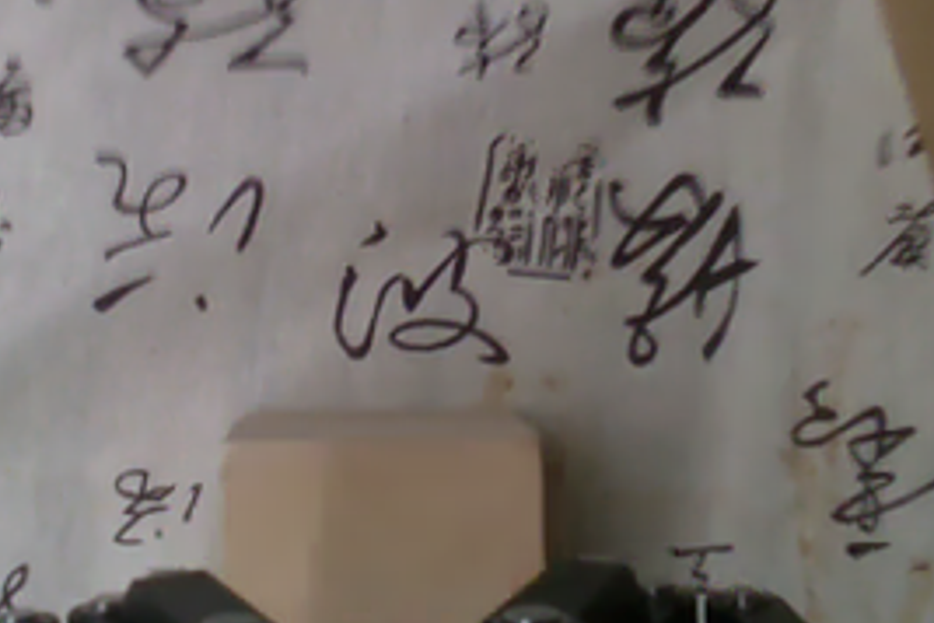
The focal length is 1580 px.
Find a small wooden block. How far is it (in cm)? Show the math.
Pixel: (379, 502)
Opposite edges: (225, 530), (543, 530)
Size in the image = 543 − 225 = 318 px
Physical size ≈ 6.1 cm
Depth = focal length × physical size / size in the image = 1580 × 6.1 / 318 = 30.3 cm
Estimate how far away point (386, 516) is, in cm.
29.8
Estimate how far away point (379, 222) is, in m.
0.35
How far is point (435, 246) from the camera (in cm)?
34.8
